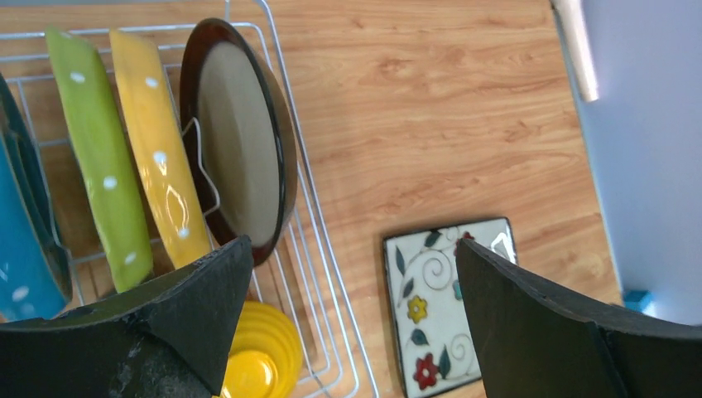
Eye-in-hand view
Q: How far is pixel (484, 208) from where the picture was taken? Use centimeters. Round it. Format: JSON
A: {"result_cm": 54}
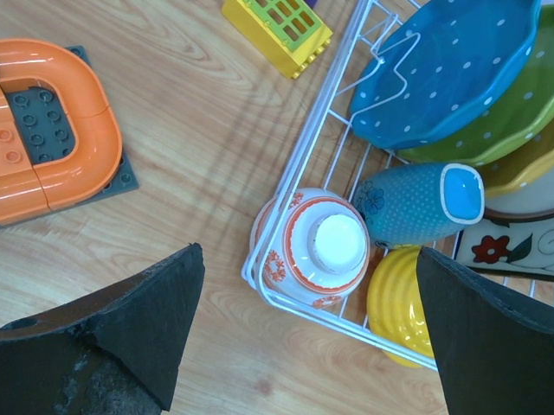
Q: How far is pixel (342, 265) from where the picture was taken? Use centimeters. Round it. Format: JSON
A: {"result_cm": 29}
